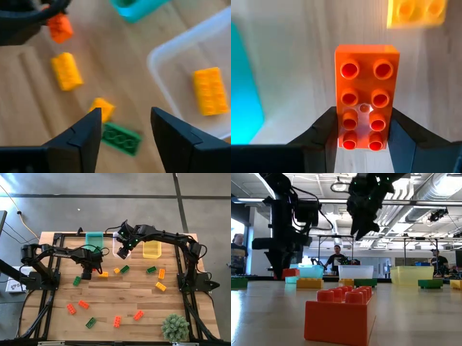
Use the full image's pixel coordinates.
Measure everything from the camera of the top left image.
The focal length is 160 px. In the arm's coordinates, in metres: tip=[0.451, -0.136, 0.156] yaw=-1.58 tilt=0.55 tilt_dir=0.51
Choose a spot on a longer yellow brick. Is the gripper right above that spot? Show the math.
Longer yellow brick: pixel (67, 71)
Where the gripper would land: (146, 108)
Error right in the picture ≈ -0.136 m
Error up in the picture ≈ 0.064 m
Picture right, in the arm's axes = (cos(yaw), sin(yaw)) = (cos(-1.58), sin(-1.58)) = (-0.009, -1.000)
Picture up, in the arm's axes = (-sin(yaw), cos(yaw)) = (1.000, -0.009)
Move = error right × picture right + error up × picture up = -0.136 × (-0.009, -1.000) + 0.064 × (1.000, -0.009) = (0.065, 0.135) m
Goal = tip + move = (0.451, -0.136) + (0.065, 0.135) = (0.516, -0.001) m
Distance to move = √(0.065² + 0.135²) = 0.150 m
Lined up (within 0.02 m)? 0.150 ≥ 0.02, so no
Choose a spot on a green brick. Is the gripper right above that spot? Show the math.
Green brick: pixel (121, 138)
Where the gripper would land: (146, 108)
Error right in the picture ≈ -0.038 m
Error up in the picture ≈ -0.048 m
Picture right, in the arm's axes = (cos(yaw), sin(yaw)) = (cos(-1.58), sin(-1.58)) = (-0.009, -1.000)
Picture up, in the arm's axes = (-sin(yaw), cos(yaw)) = (1.000, -0.009)
Move = error right × picture right + error up × picture up = -0.038 × (-0.009, -1.000) + (-0.048) × (1.000, -0.009) = (-0.048, 0.038) m
Goal = tip + move = (0.451, -0.136) + (-0.048, 0.038) = (0.403, -0.098) m
Distance to move = √((-0.048)² + 0.038²) = 0.061 m
Lined up (within 0.02 m)? 0.061 ≥ 0.02, so no
